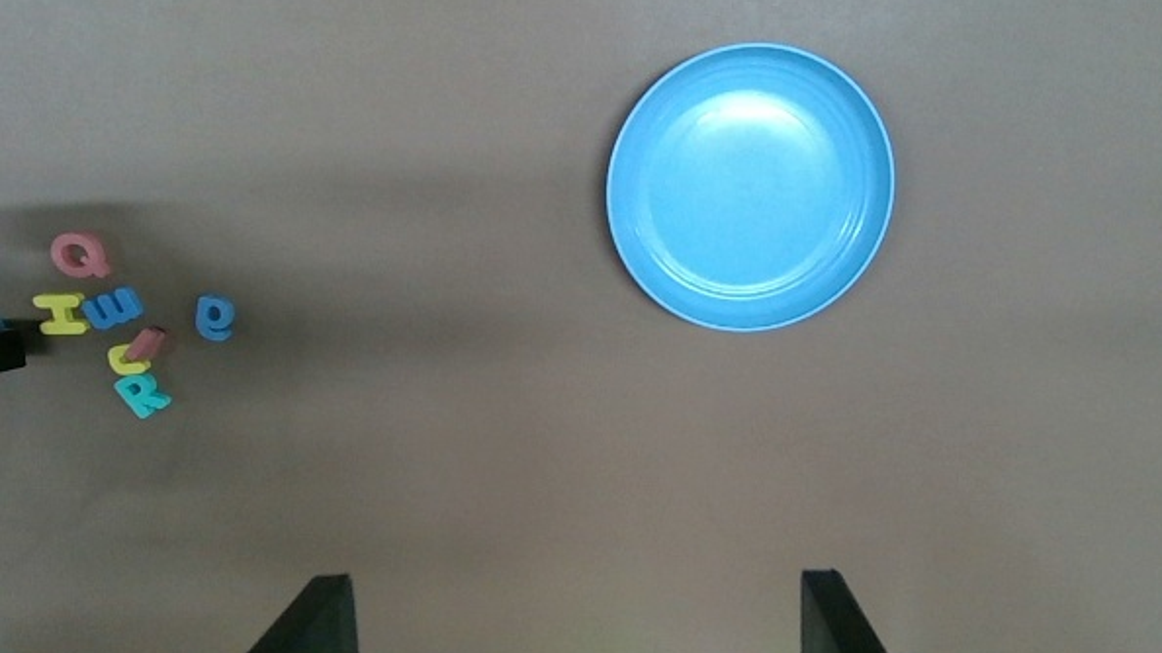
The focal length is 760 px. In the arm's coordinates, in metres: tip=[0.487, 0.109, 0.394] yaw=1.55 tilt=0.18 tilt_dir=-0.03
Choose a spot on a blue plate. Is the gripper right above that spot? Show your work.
Blue plate: at (750, 169)
Spot straight below the gripper: (608, 228)
Error right in the image ≈ 0.100 m
Error up in the image ≈ 0.041 m
Image right, in the arm's axes = (cos(yaw), sin(yaw)) = (cos(1.55), sin(1.55)) = (0.021, 1.000)
Image up, in the arm's axes = (-sin(yaw), cos(yaw)) = (-1.000, 0.021)
Move = error right * image right + error up * image up = 0.100 * (0.021, 1.000) + 0.041 * (-1.000, 0.021) = (-0.039, 0.101) m
New position = tip + move = (0.487, 0.109) + (-0.039, 0.101) = (0.448, 0.210) m
Distance to move = sqrt((-0.039)^2 + 0.101^2) = 0.108 m
Lined up (within 0.02 m)? 0.108 >= 0.02, so no
